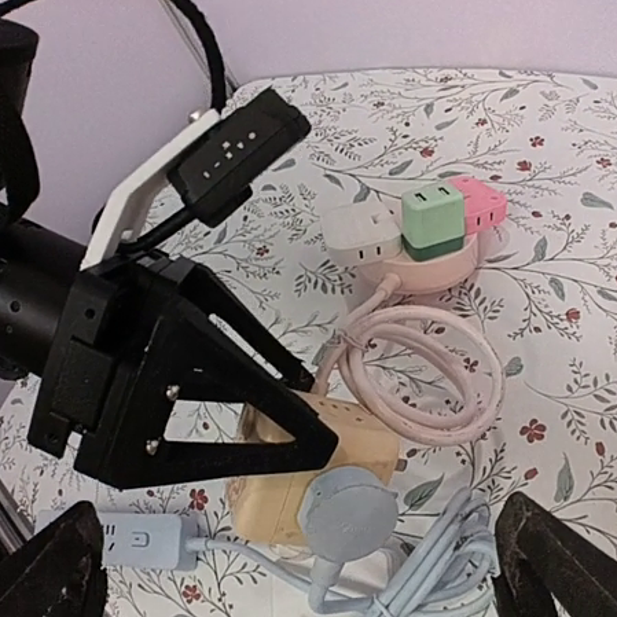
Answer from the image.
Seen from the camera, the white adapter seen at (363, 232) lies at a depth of 12.8 inches.
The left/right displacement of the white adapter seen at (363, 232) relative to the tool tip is 1.9 inches right.
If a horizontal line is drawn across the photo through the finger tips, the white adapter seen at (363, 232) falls above it.
